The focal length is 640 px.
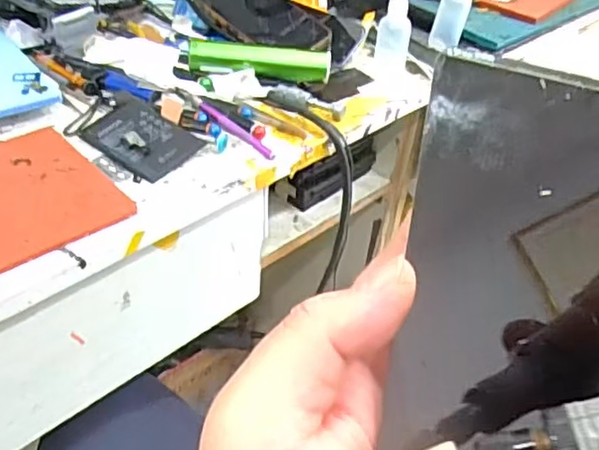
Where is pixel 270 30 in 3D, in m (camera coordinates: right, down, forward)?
(-0.055, -0.364, 1.193)

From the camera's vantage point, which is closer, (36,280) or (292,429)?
(292,429)

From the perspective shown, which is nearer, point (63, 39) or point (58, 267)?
point (58, 267)

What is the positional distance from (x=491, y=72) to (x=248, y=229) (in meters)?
0.445

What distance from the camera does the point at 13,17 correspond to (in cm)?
73.1

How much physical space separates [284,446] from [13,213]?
1.304ft

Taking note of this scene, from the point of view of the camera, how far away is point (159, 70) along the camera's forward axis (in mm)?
665

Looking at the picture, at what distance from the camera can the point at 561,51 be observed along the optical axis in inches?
36.27

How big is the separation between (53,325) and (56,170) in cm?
13.0

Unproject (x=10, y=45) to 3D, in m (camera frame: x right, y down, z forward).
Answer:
(-0.292, -0.181, 0.645)

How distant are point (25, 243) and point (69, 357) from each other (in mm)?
116

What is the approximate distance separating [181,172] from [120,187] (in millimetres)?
54

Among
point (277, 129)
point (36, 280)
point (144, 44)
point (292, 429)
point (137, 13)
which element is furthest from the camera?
point (137, 13)

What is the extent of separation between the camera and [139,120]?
0.584 metres

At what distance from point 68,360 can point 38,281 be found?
0.363 feet

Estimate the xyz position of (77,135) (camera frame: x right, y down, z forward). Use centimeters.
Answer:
(-20.0, -8.1, 57.6)

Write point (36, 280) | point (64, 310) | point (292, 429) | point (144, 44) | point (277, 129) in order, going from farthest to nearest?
1. point (144, 44)
2. point (277, 129)
3. point (64, 310)
4. point (36, 280)
5. point (292, 429)

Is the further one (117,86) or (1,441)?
(117,86)

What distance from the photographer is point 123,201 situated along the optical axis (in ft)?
1.674

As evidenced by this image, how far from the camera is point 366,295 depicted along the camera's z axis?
0.170 meters

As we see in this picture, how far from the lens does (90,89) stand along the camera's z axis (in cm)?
63.2

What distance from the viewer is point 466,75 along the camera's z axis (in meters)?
0.193

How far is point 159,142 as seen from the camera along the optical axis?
1.849 ft
